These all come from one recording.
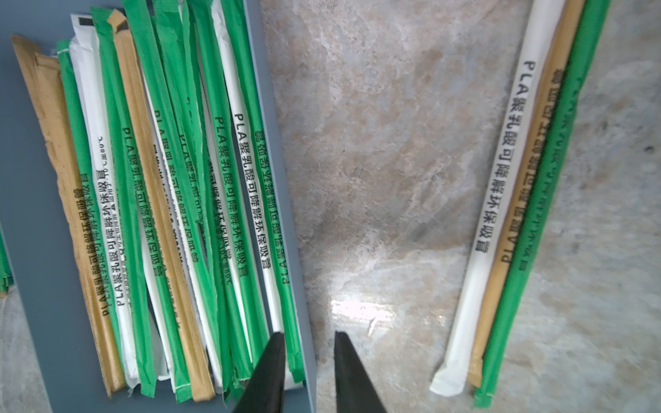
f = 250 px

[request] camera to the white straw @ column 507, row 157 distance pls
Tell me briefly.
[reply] Depth: 129 millimeters.
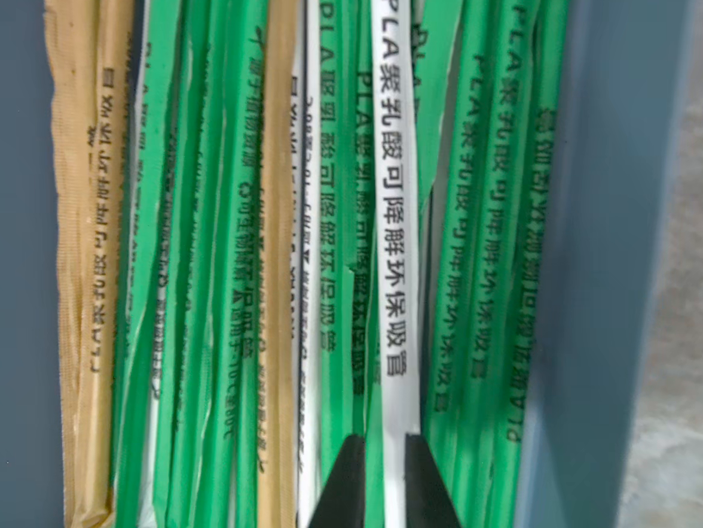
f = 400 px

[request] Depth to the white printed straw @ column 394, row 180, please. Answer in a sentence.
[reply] I'd say 103 millimeters.
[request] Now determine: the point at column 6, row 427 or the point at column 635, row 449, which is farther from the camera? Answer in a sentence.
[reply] The point at column 6, row 427 is deeper.
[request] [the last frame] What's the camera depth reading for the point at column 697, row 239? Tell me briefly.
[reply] 99 millimeters or so.
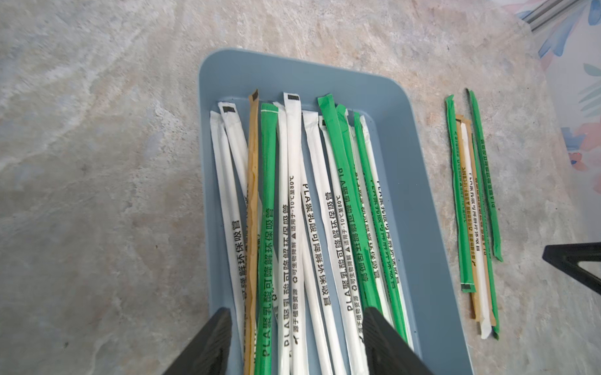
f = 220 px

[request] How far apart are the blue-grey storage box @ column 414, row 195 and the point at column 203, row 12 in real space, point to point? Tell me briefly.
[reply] Roughly 240 millimeters in a straight line.
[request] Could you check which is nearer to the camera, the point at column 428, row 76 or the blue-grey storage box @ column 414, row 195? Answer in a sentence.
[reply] The blue-grey storage box @ column 414, row 195 is closer to the camera.
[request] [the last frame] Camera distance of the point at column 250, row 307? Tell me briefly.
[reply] Approximately 139 millimeters.
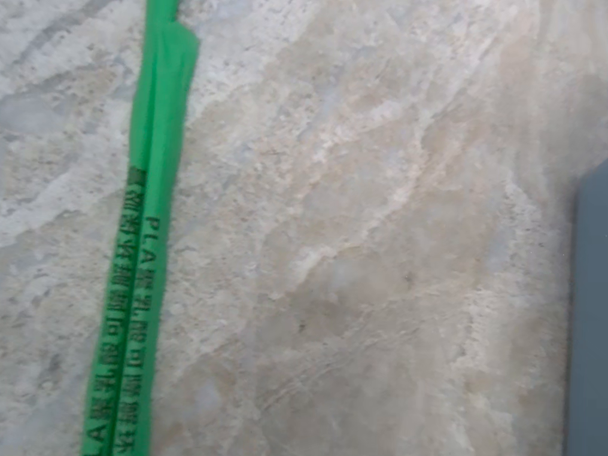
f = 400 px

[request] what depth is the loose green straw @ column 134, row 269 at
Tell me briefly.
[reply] 134 millimeters from the camera.
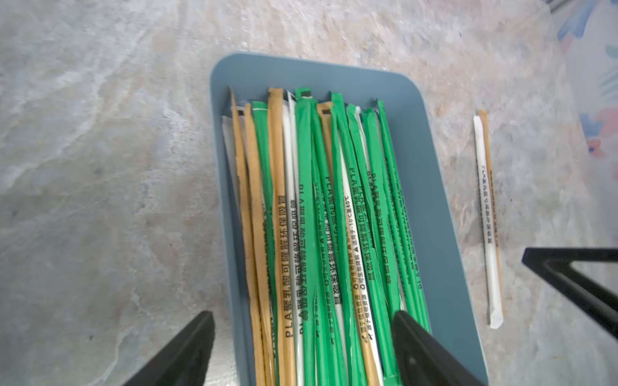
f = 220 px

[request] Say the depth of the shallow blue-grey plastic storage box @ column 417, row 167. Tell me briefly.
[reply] Estimated at 205 millimeters.
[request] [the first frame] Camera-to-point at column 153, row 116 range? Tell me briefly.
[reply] 149 millimeters.
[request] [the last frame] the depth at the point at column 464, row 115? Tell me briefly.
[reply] 282 millimeters, roughly.
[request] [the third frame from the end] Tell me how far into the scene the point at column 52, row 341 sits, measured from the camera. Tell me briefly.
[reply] Close to 116 millimeters.
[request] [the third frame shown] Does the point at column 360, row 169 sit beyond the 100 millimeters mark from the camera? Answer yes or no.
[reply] yes
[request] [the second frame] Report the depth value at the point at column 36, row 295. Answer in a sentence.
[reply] The depth is 149 millimeters.
